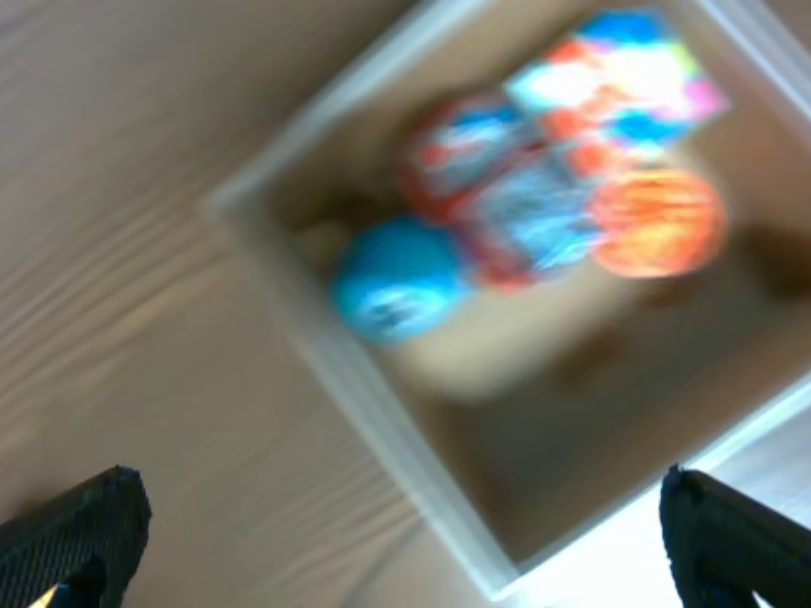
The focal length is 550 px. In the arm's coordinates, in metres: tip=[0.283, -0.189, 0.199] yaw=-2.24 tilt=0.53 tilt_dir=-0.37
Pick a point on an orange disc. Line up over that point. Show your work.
Orange disc: at (658, 210)
Going straight down, the gripper lands at: (462, 387)
Offset right in the image ≈ 0.088 m
Offset up in the image ≈ 0.084 m
Image right, in the arm's axes = (cos(yaw), sin(yaw)) = (cos(-2.24), sin(-2.24)) = (-0.620, -0.784)
Image up, in the arm's axes = (-sin(yaw), cos(yaw)) = (0.784, -0.620)
Move = offset right · image right + offset up · image up = 0.088 · (-0.620, -0.784) + 0.084 · (0.784, -0.620) = (0.011, -0.121) m
Goal = tip + move = (0.283, -0.189) + (0.011, -0.121) = (0.294, -0.310) m
Distance to move = √(0.011² + (-0.121)²) = 0.121 m
Lined up to begin with (within 0.02 m)? 0.121 ≥ 0.02, so no
